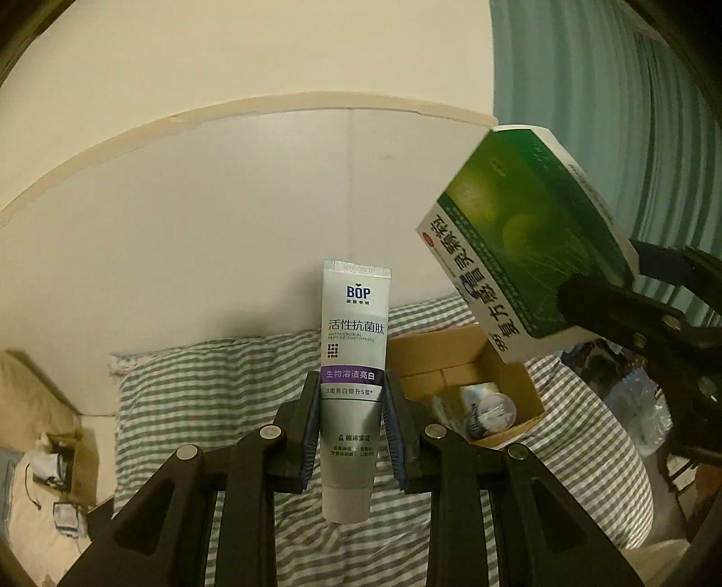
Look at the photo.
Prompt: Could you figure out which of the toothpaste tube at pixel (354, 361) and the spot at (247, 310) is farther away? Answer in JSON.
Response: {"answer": "spot at (247, 310)"}

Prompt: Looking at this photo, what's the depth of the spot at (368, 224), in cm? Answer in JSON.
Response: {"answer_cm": 48.1}

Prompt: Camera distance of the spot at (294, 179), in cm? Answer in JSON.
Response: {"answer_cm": 39.4}

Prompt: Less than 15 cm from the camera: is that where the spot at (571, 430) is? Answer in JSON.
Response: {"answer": false}

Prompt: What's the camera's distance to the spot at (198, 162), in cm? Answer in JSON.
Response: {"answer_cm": 32.5}

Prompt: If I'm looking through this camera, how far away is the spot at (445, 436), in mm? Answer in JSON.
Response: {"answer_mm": 74}

